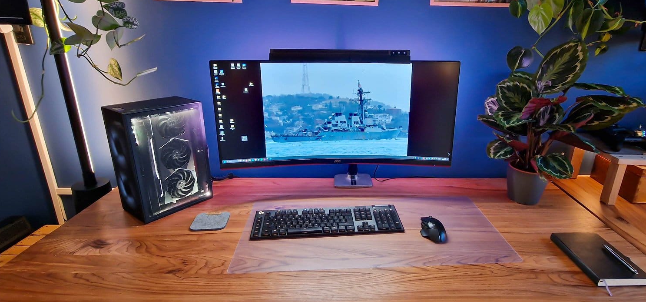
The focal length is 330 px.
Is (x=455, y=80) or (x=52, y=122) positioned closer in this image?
(x=455, y=80)

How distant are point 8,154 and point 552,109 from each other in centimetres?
205

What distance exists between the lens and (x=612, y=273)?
743 mm

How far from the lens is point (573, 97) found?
130 centimetres

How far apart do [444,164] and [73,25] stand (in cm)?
129

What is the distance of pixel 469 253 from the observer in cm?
87

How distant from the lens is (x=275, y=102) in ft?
3.81

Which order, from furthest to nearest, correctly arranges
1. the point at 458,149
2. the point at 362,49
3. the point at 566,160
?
the point at 458,149
the point at 362,49
the point at 566,160

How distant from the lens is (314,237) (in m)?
0.98

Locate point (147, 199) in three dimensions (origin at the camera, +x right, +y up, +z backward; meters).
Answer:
(-0.53, -0.15, -1.06)

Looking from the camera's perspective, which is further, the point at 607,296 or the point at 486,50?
the point at 486,50

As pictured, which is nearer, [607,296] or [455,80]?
[607,296]

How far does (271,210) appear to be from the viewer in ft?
3.59

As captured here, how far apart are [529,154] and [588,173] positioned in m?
0.52

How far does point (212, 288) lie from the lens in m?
0.79

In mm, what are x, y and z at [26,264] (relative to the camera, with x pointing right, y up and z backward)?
(-737, -283, -907)

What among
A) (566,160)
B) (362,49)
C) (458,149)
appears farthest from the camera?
(458,149)

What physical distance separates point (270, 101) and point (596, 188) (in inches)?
51.5

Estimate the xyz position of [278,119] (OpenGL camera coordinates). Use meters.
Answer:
(-0.15, 0.11, -1.18)

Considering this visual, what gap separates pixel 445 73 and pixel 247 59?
691 millimetres

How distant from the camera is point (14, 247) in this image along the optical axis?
4.22ft

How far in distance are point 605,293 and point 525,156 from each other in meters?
0.52

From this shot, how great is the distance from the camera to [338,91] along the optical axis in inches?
45.2
